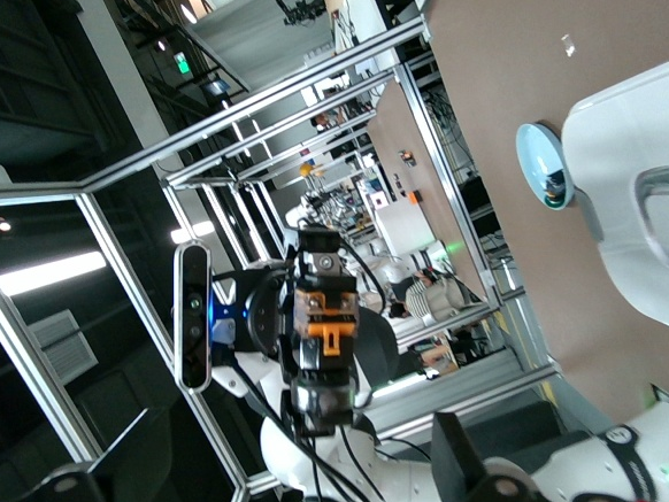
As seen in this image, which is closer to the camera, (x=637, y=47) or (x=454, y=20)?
(x=637, y=47)

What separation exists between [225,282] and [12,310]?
2.717ft

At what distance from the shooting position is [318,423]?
251 millimetres

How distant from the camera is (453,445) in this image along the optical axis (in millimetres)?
127

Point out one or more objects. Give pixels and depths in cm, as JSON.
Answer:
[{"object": "orange switch", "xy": [322, 326], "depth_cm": 23.5}]

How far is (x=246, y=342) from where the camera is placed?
1.230 feet

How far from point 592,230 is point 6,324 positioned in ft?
3.522

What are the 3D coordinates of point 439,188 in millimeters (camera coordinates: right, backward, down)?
(504, -2136, -296)

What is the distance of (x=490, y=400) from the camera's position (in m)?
1.511

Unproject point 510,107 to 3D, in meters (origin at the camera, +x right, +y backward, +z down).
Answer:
(0.378, -0.953, -0.307)

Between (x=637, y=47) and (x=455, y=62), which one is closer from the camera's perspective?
(x=637, y=47)

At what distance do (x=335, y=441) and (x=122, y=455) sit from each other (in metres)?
0.419

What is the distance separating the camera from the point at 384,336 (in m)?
0.518

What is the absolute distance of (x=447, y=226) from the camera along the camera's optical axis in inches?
92.52

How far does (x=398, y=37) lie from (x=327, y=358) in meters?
1.291

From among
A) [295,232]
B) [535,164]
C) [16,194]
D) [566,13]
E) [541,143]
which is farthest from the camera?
[16,194]

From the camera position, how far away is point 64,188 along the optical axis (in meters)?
1.348

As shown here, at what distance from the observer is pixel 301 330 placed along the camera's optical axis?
24.3 cm
